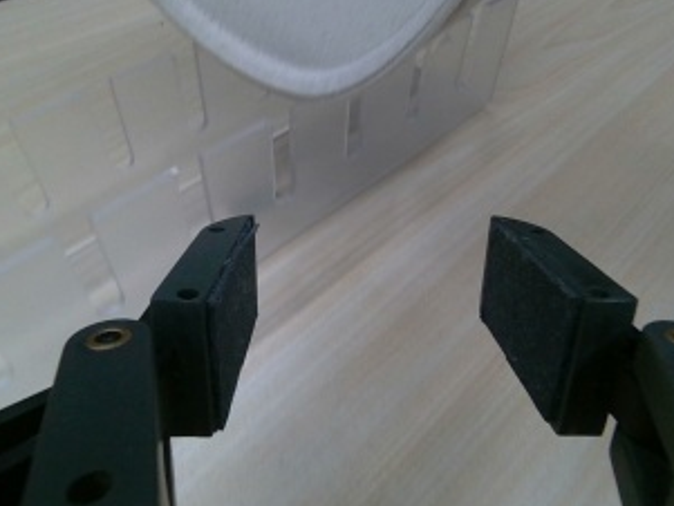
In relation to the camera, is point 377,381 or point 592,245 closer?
point 377,381

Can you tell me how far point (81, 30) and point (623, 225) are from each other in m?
0.377

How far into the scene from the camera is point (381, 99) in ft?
0.683

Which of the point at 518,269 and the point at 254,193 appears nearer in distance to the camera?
the point at 518,269

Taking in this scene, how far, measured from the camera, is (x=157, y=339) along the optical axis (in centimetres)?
7.6

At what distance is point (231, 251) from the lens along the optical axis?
0.296 feet

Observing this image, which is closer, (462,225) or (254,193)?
(254,193)

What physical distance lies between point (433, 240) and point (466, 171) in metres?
0.052

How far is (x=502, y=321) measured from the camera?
0.324ft

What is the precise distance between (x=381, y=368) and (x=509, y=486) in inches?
2.29

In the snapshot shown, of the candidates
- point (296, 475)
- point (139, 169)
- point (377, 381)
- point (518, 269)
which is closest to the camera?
point (518, 269)

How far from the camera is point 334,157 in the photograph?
209 mm

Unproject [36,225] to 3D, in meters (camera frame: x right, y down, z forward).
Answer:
(-0.123, -0.012, 0.200)

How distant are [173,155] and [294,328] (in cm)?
10.1

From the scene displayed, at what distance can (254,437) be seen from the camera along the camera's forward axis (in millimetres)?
170

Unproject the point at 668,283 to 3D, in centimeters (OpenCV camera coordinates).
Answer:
(14.4, 1.3, 20.8)

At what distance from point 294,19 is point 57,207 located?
0.124 m

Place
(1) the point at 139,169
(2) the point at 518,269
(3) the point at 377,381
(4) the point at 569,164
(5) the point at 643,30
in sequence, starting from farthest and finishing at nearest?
1. (5) the point at 643,30
2. (4) the point at 569,164
3. (1) the point at 139,169
4. (3) the point at 377,381
5. (2) the point at 518,269

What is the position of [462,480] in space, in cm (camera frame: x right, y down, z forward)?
(4.2, 7.5, 16.0)

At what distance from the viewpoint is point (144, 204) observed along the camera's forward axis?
0.153 meters

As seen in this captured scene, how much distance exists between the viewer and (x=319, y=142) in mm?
195

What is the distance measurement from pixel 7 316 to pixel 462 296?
0.162 m

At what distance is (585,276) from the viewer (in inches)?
3.15
